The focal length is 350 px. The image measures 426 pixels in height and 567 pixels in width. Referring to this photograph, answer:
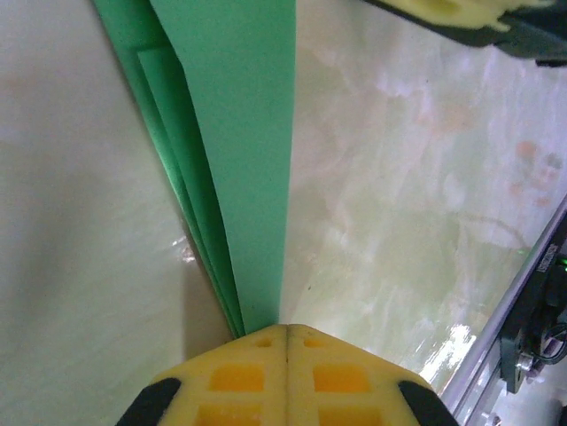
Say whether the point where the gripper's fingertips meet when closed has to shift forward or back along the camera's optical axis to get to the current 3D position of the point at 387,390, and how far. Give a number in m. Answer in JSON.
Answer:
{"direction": "back", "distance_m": 0.035}

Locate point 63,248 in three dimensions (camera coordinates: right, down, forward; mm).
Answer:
(-37, 6, 58)

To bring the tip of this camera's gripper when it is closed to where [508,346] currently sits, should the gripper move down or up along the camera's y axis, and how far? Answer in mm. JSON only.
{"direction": "down", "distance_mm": 69}

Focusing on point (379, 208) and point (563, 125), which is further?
point (563, 125)

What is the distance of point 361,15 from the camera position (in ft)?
0.322

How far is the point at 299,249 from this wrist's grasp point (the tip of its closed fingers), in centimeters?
2.0

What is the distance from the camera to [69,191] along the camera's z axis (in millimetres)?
57

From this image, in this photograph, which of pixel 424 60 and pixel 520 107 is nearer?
pixel 424 60

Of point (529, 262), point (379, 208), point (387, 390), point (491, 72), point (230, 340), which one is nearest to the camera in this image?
point (387, 390)

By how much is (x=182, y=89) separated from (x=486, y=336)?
253 mm

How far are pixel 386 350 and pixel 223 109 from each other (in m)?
0.115

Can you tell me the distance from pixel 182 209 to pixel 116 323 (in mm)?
25

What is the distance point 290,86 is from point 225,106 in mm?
20

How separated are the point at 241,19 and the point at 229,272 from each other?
55 mm

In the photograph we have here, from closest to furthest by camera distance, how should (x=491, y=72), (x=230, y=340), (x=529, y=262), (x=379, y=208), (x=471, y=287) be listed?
1. (x=230, y=340)
2. (x=379, y=208)
3. (x=491, y=72)
4. (x=471, y=287)
5. (x=529, y=262)

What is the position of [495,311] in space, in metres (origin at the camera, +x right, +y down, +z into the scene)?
(0.147, 0.068, 0.238)

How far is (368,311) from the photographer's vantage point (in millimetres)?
126

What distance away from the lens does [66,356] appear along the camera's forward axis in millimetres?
61

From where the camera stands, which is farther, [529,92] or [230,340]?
[529,92]

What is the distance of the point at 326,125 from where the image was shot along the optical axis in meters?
0.096

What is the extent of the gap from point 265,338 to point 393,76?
9.0cm

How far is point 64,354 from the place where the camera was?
0.060 meters

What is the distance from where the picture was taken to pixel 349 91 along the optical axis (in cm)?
10.0

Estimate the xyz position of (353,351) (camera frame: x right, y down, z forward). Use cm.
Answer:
(1.5, 3.0, 7.5)

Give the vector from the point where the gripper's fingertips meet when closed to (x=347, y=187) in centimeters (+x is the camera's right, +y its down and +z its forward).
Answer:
(1.8, -3.7, 1.1)

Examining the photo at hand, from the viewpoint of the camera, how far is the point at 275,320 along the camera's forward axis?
9.3cm

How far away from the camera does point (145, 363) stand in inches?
2.79
